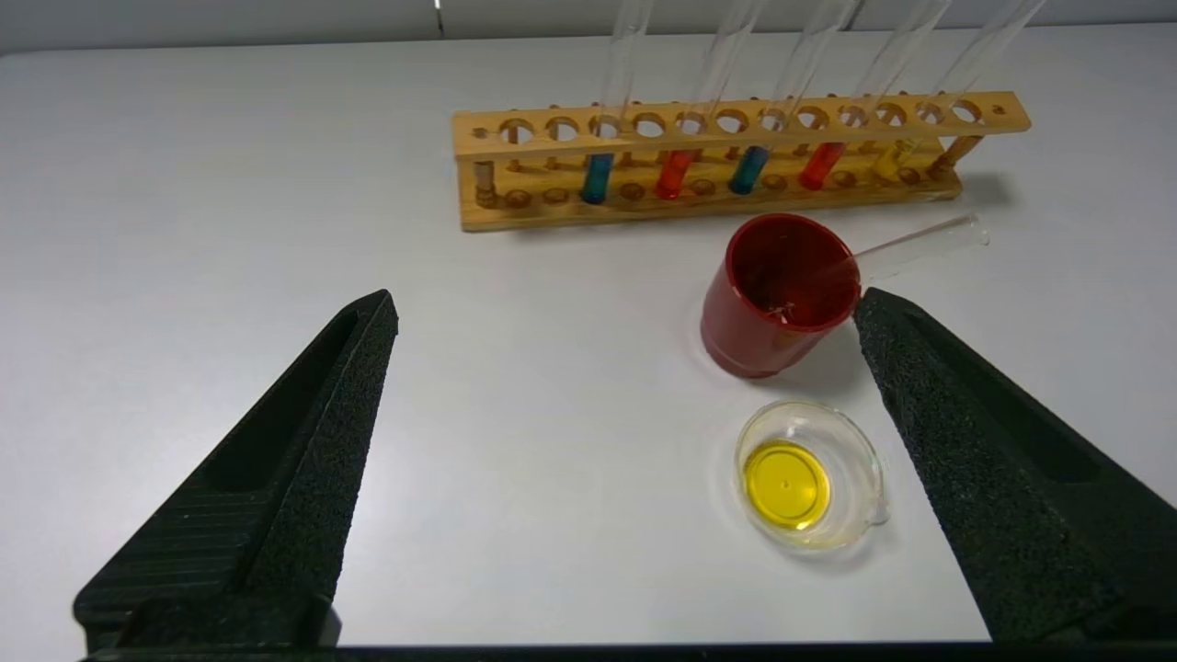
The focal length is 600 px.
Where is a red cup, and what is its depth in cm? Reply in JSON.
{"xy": [770, 334], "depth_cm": 34.3}
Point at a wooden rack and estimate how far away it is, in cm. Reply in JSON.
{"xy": [520, 148], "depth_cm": 38.4}
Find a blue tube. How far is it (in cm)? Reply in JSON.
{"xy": [741, 185], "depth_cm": 46.4}
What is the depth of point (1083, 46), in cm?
61.5
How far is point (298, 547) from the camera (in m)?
0.077
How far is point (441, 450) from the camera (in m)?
0.381
